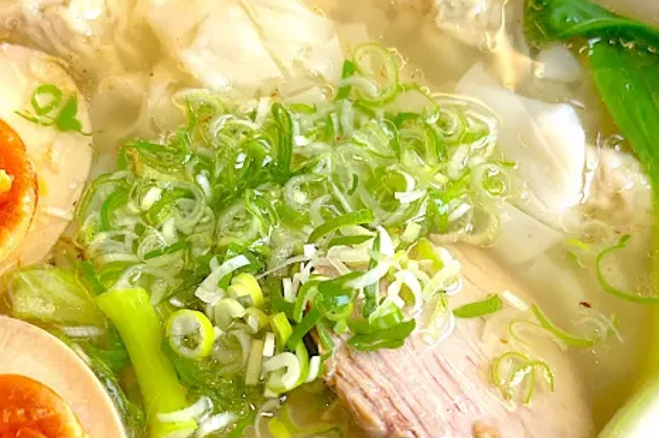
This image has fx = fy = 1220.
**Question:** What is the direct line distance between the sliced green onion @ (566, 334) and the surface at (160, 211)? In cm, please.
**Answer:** About 7.2 centimeters, straight-line.

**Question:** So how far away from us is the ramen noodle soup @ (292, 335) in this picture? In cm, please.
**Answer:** Roughly 19.1 centimeters.

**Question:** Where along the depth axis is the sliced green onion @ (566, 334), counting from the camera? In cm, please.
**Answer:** The camera is 20.8 centimeters from the sliced green onion @ (566, 334).

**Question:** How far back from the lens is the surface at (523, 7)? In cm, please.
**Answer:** 23.1 centimeters.

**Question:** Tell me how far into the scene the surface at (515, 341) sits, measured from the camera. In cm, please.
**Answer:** 20.5 centimeters.

